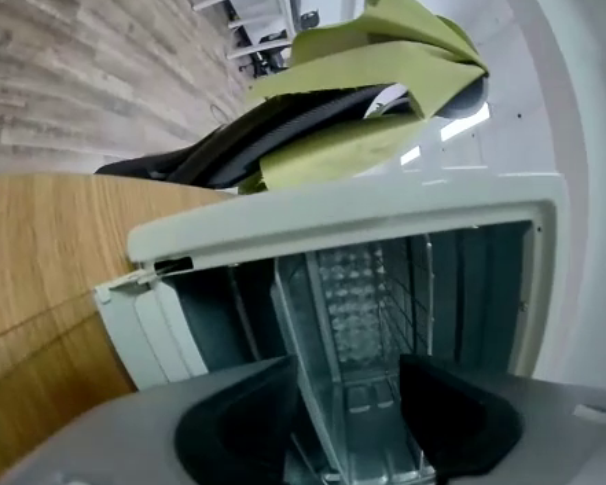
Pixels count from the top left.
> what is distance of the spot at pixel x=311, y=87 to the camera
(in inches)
6.4 inches.
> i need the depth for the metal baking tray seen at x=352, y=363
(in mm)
366 millimeters.
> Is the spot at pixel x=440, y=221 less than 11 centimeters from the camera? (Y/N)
Y.
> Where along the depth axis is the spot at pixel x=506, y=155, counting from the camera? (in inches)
75.6 inches.
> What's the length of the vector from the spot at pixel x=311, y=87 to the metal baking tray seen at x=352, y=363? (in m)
0.438 meters.
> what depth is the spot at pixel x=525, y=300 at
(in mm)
81 millimeters.
